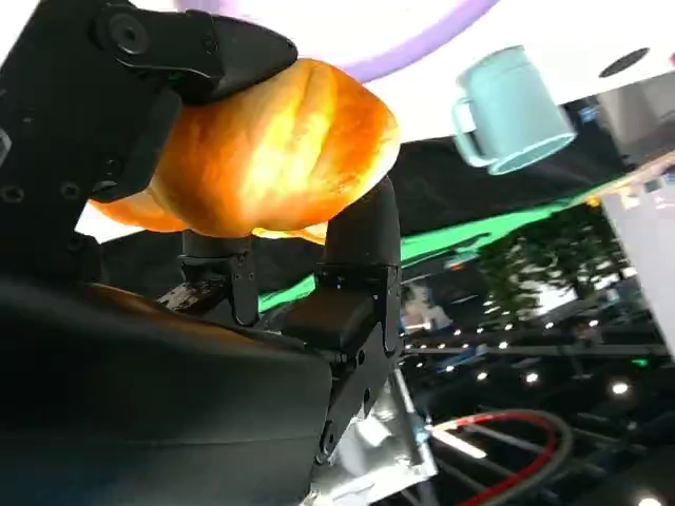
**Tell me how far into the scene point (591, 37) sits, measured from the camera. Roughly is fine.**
About 16 inches.

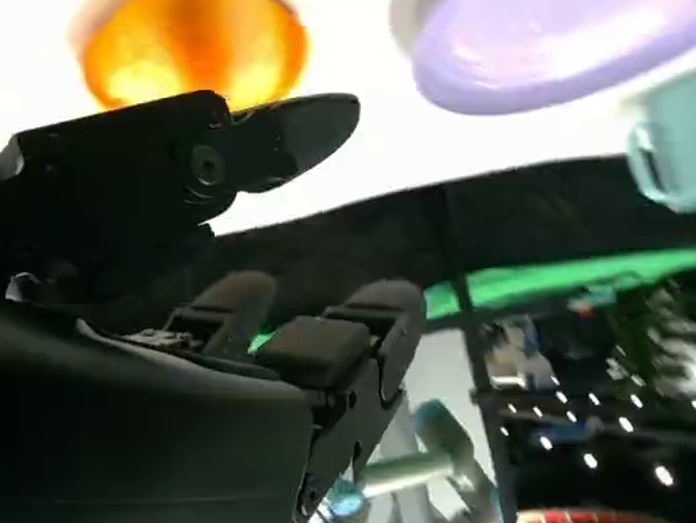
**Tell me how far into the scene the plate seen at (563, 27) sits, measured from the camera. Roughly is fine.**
About 12 inches.

